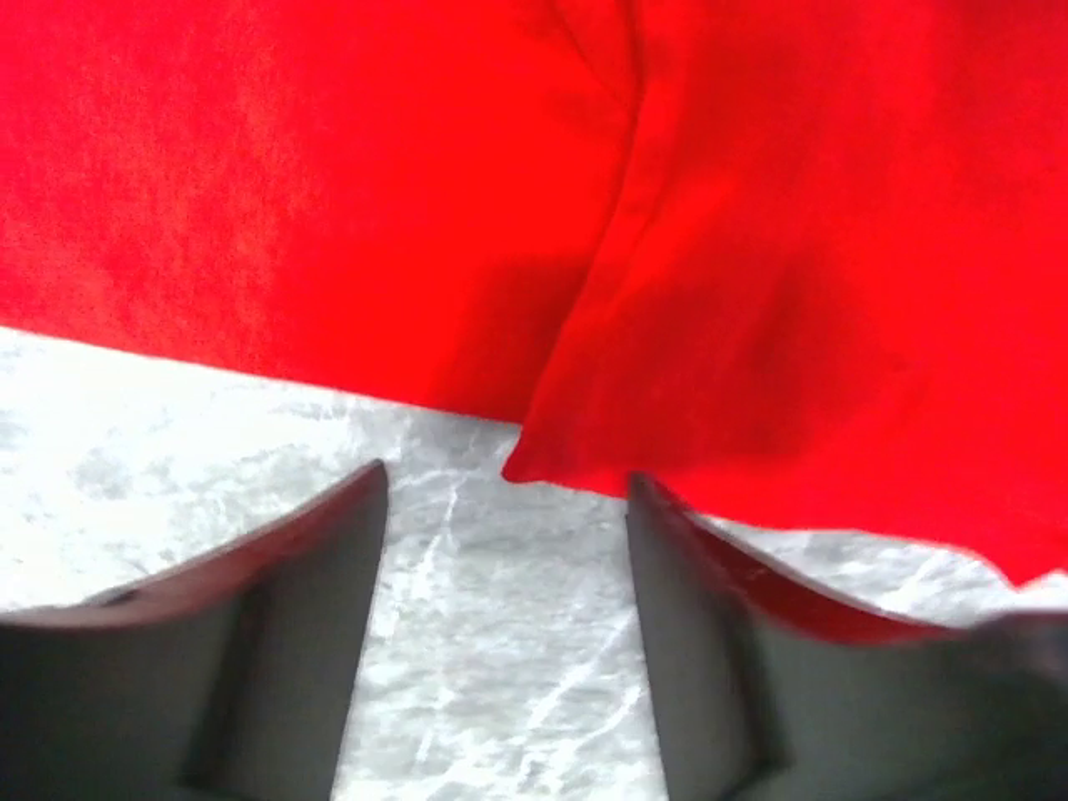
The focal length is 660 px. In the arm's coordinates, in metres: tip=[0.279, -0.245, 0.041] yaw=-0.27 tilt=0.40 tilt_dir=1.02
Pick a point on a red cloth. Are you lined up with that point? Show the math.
Red cloth: at (798, 204)
Where the gripper would land: (502, 455)
Offset right in the image ~ 0.065 m
Offset up in the image ~ 0.057 m
Image right, in the arm's axes = (cos(yaw), sin(yaw)) = (cos(-0.27), sin(-0.27)) = (0.964, -0.267)
Image up, in the arm's axes = (-sin(yaw), cos(yaw)) = (0.267, 0.964)
Move = offset right * image right + offset up * image up = 0.065 * (0.964, -0.267) + 0.057 * (0.267, 0.964) = (0.078, 0.038) m
New position = tip + move = (0.279, -0.245) + (0.078, 0.038) = (0.357, -0.207) m
Distance to move = sqrt(0.078**2 + 0.038**2) = 0.087 m
Lined up (within 0.02 m)? 0.087 >= 0.02, so no
